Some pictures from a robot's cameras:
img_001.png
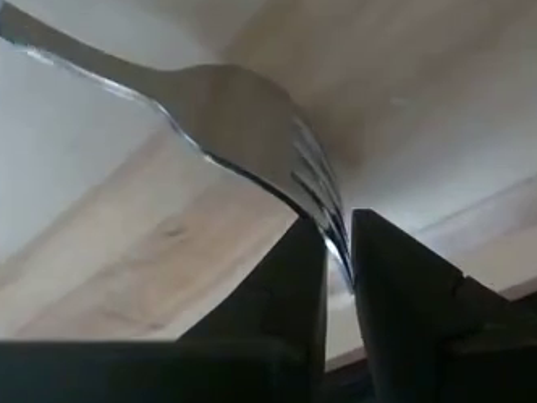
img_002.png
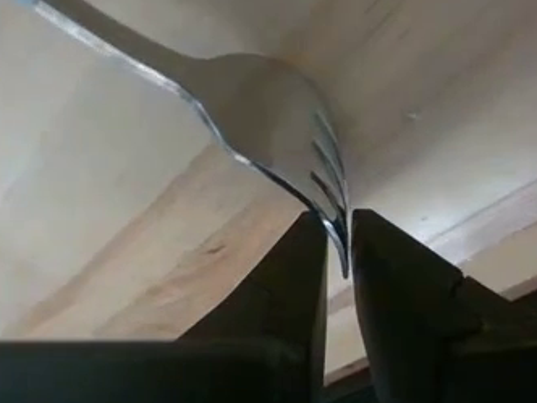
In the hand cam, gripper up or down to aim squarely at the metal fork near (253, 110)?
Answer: up
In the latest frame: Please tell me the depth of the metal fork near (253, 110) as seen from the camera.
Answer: approx. 9 centimeters
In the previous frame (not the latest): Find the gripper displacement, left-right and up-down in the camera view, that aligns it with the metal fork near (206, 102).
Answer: left 2 centimeters, up 3 centimeters
